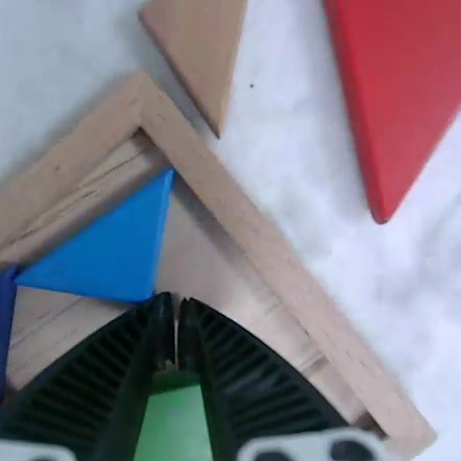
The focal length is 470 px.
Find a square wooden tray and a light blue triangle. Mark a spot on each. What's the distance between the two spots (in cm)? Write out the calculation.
Square wooden tray: pixel (268, 246), depth ≈ 12.0 cm
Light blue triangle: pixel (116, 250), depth ≈ 11.5 cm
Offset in the image plane ≈ 3.8 cm
Depth offset = 12.0 - 11.5 = 0.5 cm
Total distance = √(offset in the image plane² + depth offset²) = √(3.8² + 0.5²) = 3.8 cm
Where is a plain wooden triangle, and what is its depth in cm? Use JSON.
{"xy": [199, 38], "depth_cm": 10.6}
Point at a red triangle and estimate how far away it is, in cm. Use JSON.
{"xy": [413, 75], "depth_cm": 11.0}
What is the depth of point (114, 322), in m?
0.11
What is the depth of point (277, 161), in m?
0.12
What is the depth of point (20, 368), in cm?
12.4
